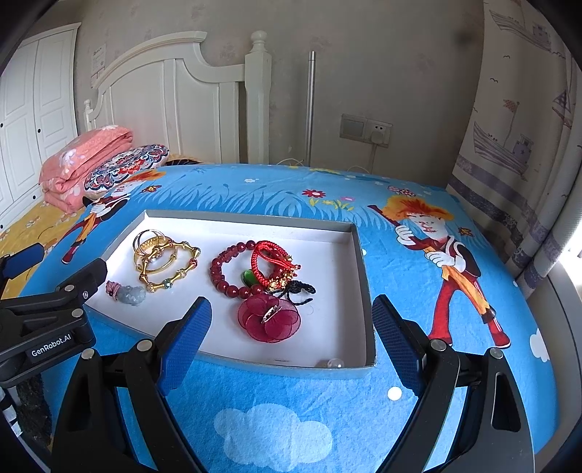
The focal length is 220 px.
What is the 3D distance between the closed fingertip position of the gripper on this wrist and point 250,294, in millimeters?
80

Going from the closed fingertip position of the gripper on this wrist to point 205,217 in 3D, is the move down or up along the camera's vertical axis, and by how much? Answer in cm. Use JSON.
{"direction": "up", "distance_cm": 6.6}

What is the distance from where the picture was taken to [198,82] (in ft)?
2.21

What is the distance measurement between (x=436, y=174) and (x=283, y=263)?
73.6cm

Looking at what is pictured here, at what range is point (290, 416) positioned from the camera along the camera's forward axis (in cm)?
12.4

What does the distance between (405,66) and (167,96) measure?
963mm

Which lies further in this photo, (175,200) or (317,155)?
(317,155)

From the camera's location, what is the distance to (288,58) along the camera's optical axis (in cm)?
59.0

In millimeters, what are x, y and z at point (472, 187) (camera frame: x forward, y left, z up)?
(397, -427, 127)

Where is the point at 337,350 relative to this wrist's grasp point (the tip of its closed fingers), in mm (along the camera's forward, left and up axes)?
(36, -35, -53)

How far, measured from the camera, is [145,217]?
27.3 centimetres

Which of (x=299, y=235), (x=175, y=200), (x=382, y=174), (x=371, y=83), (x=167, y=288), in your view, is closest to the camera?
(x=167, y=288)

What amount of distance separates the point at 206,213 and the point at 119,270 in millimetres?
138

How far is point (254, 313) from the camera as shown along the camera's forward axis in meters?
0.17

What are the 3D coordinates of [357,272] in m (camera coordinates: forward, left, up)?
(0.214, -0.064, -0.032)

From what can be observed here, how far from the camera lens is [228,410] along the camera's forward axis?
0.406ft

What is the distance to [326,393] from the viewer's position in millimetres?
139

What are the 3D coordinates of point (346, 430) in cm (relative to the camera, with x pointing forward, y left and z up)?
(11.4, -3.9, -13.5)

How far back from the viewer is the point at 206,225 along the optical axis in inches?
10.68

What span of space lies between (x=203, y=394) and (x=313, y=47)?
34.75 inches

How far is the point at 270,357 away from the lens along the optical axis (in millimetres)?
161

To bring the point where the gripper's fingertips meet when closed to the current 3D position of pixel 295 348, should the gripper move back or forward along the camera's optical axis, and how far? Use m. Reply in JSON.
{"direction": "forward", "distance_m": 0.038}

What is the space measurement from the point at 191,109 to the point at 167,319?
899 millimetres

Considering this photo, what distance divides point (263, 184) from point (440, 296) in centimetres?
33.8

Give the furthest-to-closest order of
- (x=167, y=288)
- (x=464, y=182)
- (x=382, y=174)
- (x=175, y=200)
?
(x=382, y=174), (x=464, y=182), (x=175, y=200), (x=167, y=288)

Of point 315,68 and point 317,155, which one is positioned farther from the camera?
point 317,155
